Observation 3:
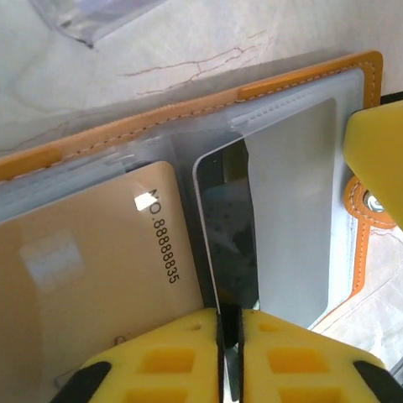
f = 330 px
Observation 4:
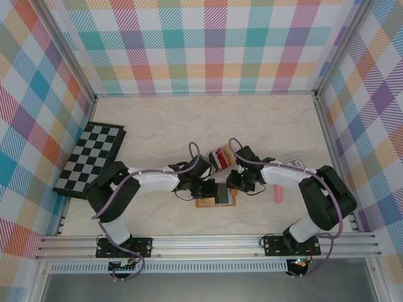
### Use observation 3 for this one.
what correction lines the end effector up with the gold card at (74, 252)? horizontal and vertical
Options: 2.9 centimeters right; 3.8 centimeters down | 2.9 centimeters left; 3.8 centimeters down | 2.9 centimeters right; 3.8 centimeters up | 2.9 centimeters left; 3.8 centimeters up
2.9 centimeters left; 3.8 centimeters up

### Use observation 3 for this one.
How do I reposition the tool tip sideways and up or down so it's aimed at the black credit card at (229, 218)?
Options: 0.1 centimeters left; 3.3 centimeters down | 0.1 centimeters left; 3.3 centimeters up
0.1 centimeters left; 3.3 centimeters up

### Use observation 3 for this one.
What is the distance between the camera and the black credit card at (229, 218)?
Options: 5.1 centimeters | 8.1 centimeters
8.1 centimeters

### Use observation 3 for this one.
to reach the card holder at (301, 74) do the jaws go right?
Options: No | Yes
Yes

